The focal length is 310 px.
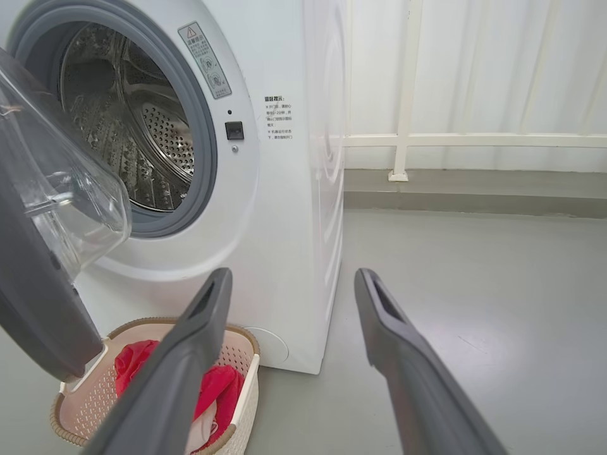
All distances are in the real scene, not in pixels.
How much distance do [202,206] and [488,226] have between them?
880mm

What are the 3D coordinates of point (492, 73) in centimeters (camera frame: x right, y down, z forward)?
(59.2, -48.3, 99.5)

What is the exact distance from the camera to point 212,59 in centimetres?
32.2

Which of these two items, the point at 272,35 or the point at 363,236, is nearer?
the point at 272,35

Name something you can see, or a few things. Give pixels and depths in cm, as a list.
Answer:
- white railing (511, 140): 102.9 cm

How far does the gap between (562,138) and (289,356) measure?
1093 millimetres

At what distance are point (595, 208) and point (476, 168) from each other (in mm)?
366

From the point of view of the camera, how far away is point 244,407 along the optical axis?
37.9 centimetres

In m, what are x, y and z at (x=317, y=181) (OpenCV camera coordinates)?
(0.016, -0.058, 0.386)

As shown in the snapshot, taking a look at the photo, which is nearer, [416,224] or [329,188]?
[329,188]

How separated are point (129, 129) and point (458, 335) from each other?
812 mm

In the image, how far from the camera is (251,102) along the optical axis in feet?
1.055

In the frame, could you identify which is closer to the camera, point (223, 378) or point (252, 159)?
point (252, 159)

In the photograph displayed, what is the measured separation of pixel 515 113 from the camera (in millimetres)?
1042

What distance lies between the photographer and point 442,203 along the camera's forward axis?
3.464ft

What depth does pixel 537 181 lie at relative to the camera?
42.24 inches

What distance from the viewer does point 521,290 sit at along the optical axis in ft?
2.386

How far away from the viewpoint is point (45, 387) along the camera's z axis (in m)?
0.553
